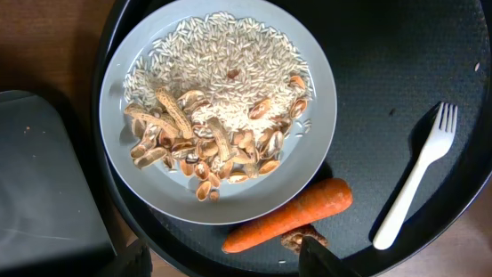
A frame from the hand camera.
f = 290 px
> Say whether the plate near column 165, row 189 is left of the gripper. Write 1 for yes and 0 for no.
1
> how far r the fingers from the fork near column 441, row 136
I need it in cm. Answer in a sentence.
From the end effector fingertips to the fork near column 441, row 136 it is 26.4 centimetres.
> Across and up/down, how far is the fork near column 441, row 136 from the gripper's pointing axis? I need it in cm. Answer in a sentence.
To line the gripper up with the fork near column 441, row 136 in its own frame, it should move 19.8 centimetres right and 3.3 centimetres down.
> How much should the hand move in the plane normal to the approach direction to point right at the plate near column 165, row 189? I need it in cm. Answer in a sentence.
Aligning the claw with the plate near column 165, row 189 in the gripper's frame takes 5.5 centimetres left and 7.3 centimetres down.
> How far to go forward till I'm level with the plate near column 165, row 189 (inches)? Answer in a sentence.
The approach depth from the fingertips to the plate near column 165, row 189 is about 5.7 inches.
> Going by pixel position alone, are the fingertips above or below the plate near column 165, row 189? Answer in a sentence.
The fingertips appear below the plate near column 165, row 189 in the image.
